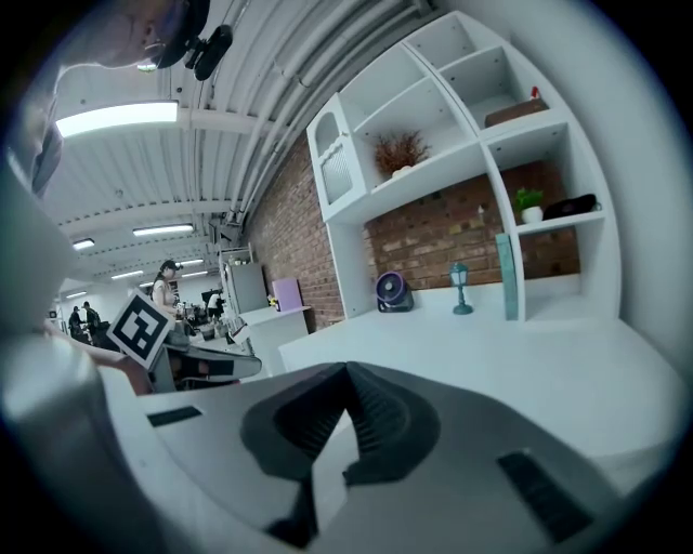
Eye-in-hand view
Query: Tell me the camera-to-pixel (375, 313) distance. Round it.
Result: around 0.8m
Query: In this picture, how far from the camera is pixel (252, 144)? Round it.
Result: around 1.2m
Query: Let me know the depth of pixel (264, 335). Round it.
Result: around 1.3m
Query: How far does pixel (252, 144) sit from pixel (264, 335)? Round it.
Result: around 1.9m
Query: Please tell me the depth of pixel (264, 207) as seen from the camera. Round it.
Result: around 2.2m
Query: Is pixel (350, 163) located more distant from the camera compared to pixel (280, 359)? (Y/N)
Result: N
